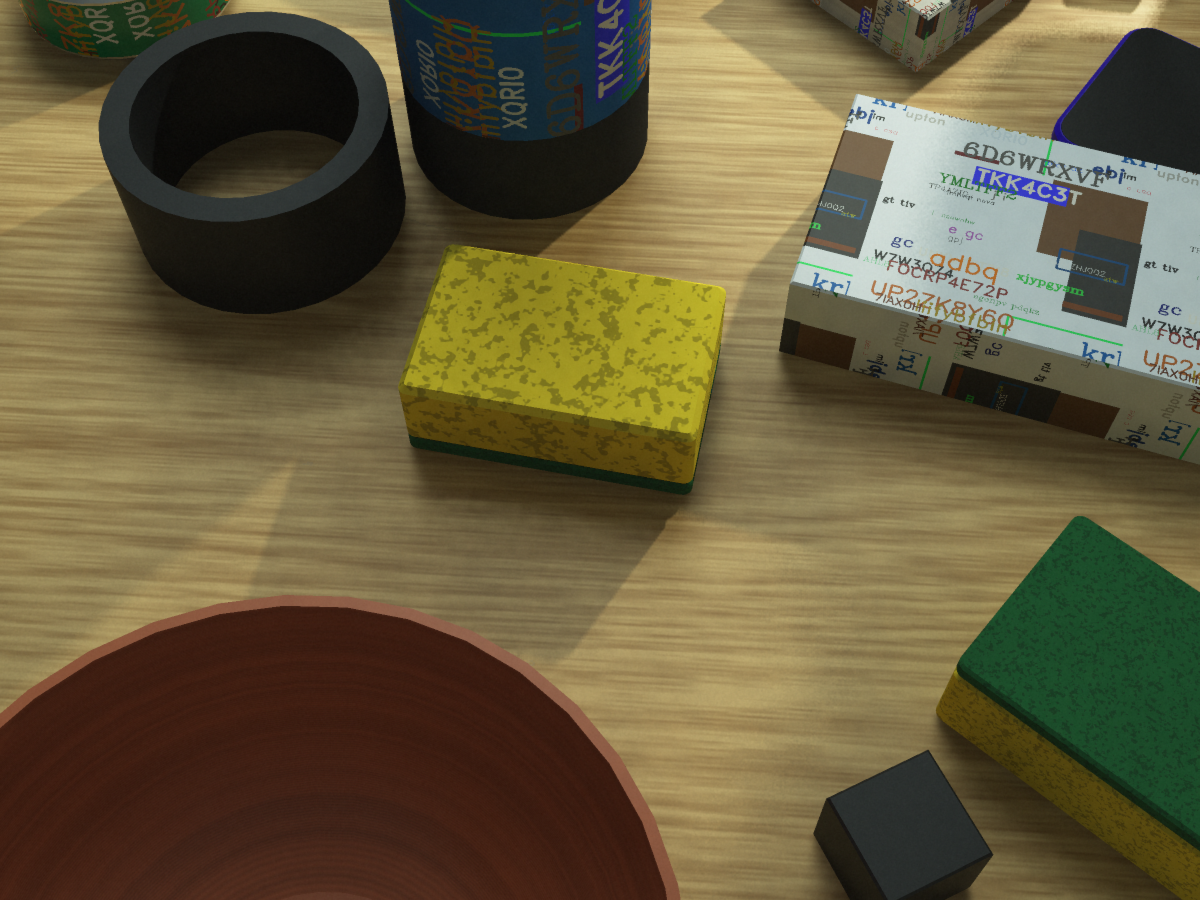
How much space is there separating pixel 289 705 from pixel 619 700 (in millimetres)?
97

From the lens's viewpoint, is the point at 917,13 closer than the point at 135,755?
No

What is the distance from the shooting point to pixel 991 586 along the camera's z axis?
45.1 centimetres

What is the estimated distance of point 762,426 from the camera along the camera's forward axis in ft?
1.581

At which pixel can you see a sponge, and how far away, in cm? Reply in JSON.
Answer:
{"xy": [564, 368], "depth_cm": 45.3}

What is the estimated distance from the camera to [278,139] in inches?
21.67

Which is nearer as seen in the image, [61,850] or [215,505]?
[61,850]

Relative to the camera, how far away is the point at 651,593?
450 mm

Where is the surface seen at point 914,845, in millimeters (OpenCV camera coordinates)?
(80, 101, 377)

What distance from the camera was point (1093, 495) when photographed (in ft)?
1.533

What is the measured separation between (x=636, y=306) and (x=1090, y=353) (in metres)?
0.139

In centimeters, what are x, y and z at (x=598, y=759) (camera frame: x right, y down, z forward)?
(0.0, 7.3, 35.2)

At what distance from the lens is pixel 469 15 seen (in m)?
0.452

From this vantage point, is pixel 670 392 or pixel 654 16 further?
pixel 654 16

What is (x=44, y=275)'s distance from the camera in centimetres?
51.7

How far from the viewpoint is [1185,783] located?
37.9cm

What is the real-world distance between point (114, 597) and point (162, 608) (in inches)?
0.62

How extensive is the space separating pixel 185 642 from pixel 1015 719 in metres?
0.218
